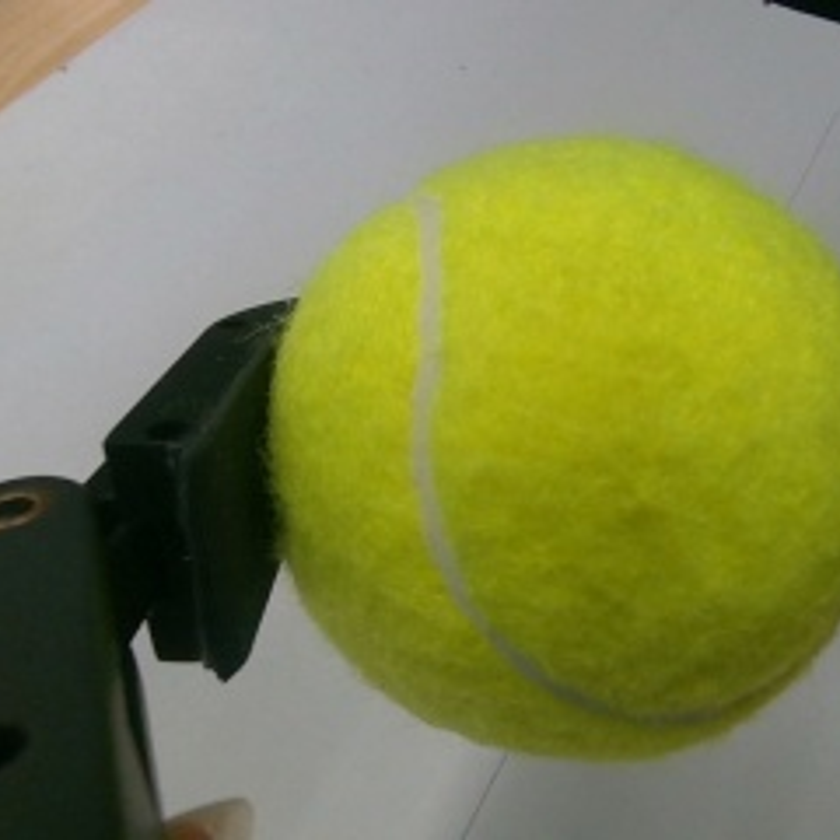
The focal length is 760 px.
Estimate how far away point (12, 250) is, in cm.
27.2
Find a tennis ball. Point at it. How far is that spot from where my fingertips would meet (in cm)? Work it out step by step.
Where the fingertips would meet: pixel (543, 386), depth ≈ 10.8 cm
Tennis ball: pixel (579, 414), depth ≈ 5.0 cm
Ahead = object depth - fingertip depth = 5.0 - 10.8 = -5.8 cm
Right of the fingertips ≈ 0.0 cm
Down from the fingertips ≈ 0.4 cm
Total distance = sqrt(ahead^2 + right^2 + down^2) = sqrt((-5.8)^2 + 0.0^2 + 0.4^2) = 5.8 cm
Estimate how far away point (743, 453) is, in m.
0.052
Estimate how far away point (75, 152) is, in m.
0.299
